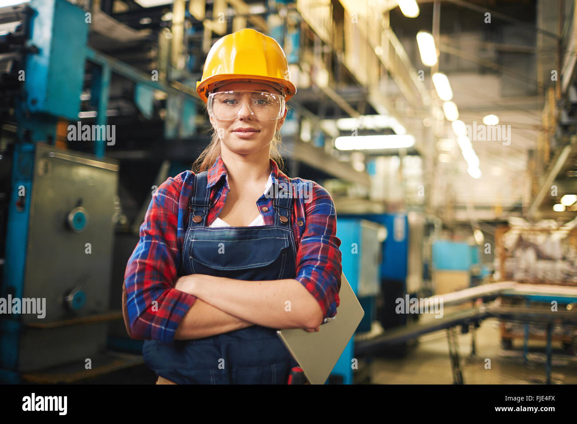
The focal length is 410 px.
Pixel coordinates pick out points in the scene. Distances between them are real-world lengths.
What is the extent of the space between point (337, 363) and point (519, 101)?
15.7m

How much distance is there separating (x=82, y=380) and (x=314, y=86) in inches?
158

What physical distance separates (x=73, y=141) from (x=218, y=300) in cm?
396

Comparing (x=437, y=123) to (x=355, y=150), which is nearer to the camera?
(x=355, y=150)

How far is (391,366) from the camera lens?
5.67 metres

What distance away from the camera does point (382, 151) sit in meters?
8.68

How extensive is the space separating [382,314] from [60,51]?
17.4 feet

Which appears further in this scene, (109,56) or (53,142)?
(109,56)

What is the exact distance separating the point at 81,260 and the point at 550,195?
829 centimetres

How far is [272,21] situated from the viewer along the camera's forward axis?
5391mm

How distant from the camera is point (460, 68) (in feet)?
55.3

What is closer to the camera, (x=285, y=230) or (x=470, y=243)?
(x=285, y=230)

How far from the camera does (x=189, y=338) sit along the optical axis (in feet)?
4.06

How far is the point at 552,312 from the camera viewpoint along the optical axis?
13.2 ft

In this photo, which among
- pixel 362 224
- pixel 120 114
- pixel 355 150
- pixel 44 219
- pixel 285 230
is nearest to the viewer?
pixel 285 230

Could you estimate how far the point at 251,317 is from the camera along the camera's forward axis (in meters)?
1.22

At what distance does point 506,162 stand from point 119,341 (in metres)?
16.3

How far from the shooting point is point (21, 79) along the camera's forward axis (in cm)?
325

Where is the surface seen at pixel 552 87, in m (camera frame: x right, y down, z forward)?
(3.71, -1.76, 5.82)

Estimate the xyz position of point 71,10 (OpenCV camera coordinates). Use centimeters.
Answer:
(-177, -164, 337)

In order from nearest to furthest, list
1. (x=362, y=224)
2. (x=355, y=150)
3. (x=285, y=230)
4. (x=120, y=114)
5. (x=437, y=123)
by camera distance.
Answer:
(x=285, y=230), (x=362, y=224), (x=120, y=114), (x=355, y=150), (x=437, y=123)

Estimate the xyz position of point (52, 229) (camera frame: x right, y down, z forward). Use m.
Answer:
(-1.85, 0.13, 3.24)

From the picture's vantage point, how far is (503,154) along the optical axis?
16.5m
